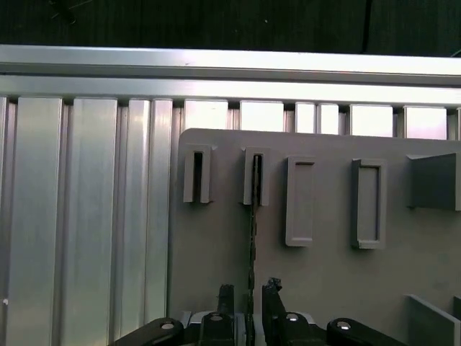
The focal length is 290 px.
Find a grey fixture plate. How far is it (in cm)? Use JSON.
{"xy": [333, 277], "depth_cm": 19.3}
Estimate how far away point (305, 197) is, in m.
0.187
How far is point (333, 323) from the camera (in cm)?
10.6
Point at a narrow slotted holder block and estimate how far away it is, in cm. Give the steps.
Position in the image: (436, 174)
Endpoints: (435, 156), (435, 208)
Apparent size = 208 - 156 = 52 px
Physical size: about 3.2 cm
Distance = focal length * physical size / apparent size = 290 * 3.2 / 52 = 17.8 cm
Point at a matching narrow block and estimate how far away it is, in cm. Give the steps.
Position in the image: (300, 166)
Endpoints: (299, 246), (301, 156)
Apparent size = sqrt((301 - 299)^2 + (246 - 156)^2) = 90 px
Physical size: about 5.8 cm
Distance = focal length * physical size / apparent size = 290 * 5.8 / 90 = 18.7 cm
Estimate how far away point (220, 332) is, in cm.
10.2
